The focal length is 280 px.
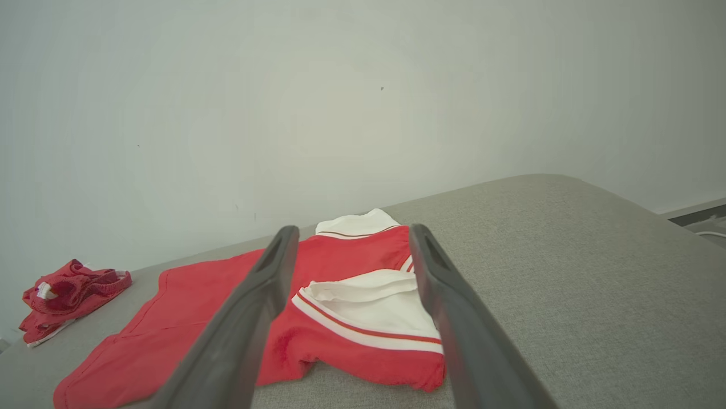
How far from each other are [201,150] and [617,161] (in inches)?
35.65

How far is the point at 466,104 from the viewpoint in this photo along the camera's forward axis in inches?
22.64

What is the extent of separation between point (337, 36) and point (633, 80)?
0.584m

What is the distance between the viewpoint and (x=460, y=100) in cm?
57.3

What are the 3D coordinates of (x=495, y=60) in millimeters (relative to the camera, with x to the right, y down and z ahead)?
(251, -273, 548)

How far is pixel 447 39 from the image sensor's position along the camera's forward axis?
542 millimetres

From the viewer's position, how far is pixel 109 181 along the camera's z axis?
65.8 cm

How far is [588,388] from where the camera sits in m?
0.167

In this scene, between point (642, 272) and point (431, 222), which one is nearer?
point (642, 272)

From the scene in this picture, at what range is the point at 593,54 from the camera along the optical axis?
535 millimetres

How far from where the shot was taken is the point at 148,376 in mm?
266

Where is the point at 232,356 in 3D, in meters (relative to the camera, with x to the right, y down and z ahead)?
(-0.029, 0.033, 0.058)

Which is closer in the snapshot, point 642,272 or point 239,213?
point 642,272

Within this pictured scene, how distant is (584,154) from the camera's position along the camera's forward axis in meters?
0.593

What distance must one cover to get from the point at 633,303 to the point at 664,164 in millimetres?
611

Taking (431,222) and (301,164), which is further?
(301,164)

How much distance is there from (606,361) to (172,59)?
77.9cm

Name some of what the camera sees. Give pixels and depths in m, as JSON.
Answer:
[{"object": "red shirt", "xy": [341, 307], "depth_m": 0.252}]
